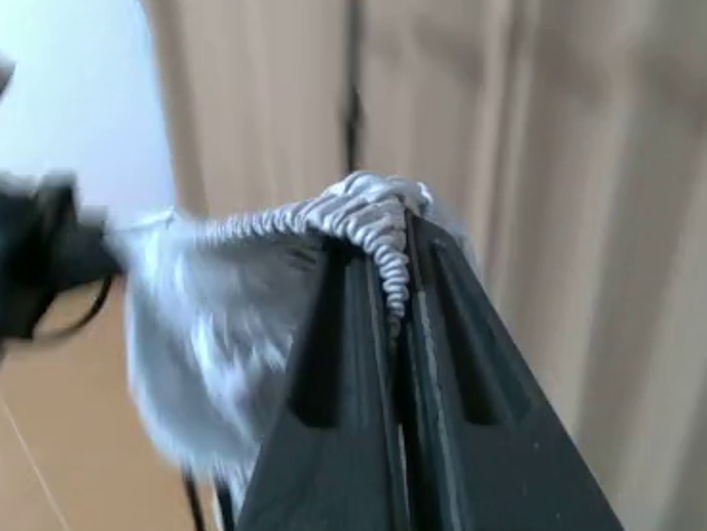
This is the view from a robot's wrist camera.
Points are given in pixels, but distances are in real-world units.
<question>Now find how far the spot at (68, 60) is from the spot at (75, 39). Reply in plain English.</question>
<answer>The straight-line distance between the spot at (75, 39) and the spot at (68, 60) is 0.068 m.</answer>
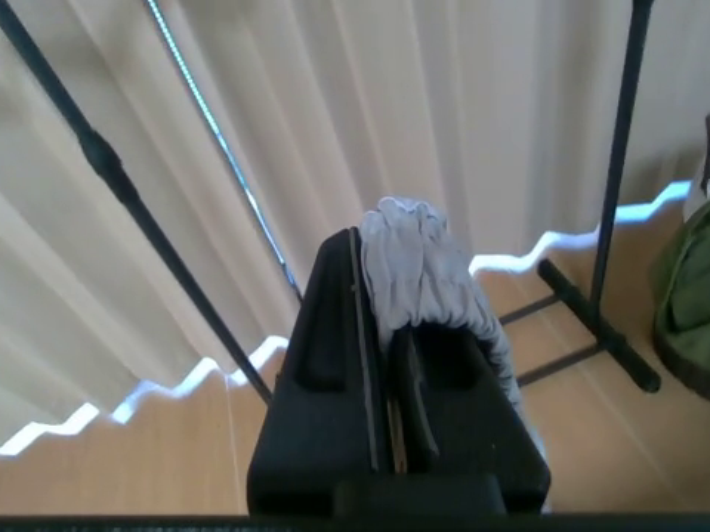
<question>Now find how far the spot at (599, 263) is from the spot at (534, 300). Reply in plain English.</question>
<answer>The straight-line distance between the spot at (534, 300) and the spot at (599, 263) is 0.248 m.</answer>
